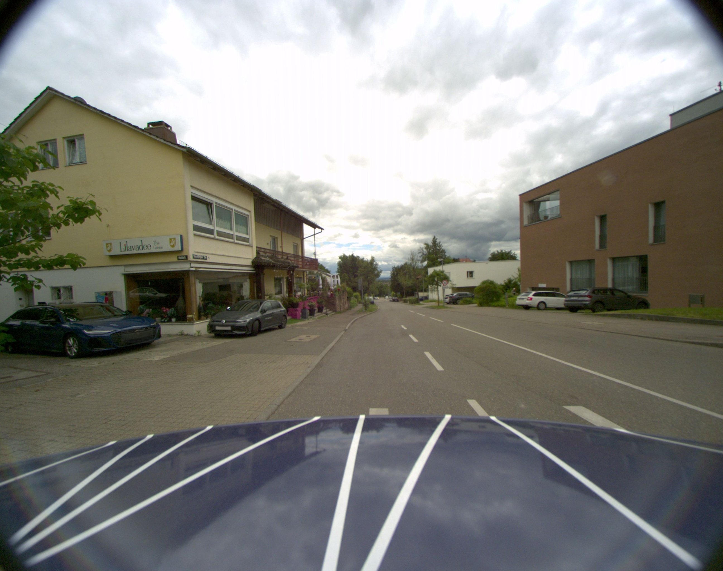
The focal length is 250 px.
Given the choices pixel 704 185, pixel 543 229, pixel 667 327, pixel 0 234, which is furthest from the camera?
pixel 543 229

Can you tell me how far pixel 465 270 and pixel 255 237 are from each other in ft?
141

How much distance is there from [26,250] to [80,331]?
182 inches

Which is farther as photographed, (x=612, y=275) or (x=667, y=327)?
(x=612, y=275)

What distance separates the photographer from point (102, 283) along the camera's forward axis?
10.4m

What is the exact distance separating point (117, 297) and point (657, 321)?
856 inches

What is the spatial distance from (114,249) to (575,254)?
29289 mm

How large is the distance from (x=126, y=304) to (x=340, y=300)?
18.5 meters

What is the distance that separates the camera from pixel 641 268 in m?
18.7

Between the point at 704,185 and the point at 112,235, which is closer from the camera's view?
the point at 112,235

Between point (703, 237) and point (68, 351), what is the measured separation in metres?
27.7

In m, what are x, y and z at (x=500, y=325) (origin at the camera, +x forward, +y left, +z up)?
(11.54, -6.26, -1.67)

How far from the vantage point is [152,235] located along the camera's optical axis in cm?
989

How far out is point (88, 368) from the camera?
20.4 feet

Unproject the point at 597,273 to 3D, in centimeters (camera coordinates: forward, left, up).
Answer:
(1919, -1777, 115)

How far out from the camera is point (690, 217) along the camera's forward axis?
46.9 feet

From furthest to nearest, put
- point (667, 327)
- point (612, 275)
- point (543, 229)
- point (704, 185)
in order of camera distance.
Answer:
point (543, 229), point (612, 275), point (704, 185), point (667, 327)

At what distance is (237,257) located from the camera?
12629 mm

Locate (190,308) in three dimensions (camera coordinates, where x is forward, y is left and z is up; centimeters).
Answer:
(987, 669, -78)

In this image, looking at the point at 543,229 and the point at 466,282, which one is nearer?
the point at 543,229

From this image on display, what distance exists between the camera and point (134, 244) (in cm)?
983

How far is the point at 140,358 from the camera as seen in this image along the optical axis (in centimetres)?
715

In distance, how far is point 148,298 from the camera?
13064 mm
